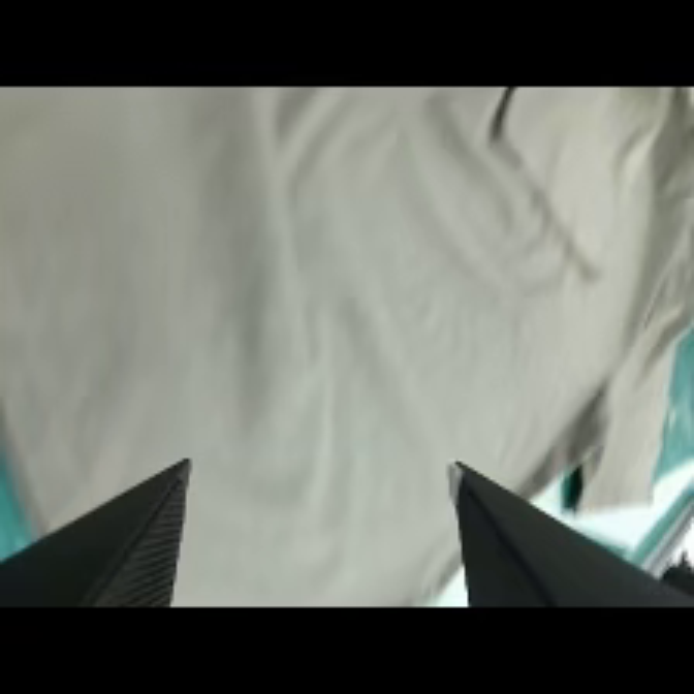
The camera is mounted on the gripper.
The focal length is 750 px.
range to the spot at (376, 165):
345 millimetres
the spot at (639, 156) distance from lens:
524 millimetres
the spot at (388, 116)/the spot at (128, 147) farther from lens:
the spot at (388, 116)
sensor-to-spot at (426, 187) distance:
371 millimetres
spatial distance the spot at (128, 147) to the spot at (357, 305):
134 millimetres
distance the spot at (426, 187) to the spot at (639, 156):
237 millimetres
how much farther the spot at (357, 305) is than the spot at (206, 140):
72 millimetres
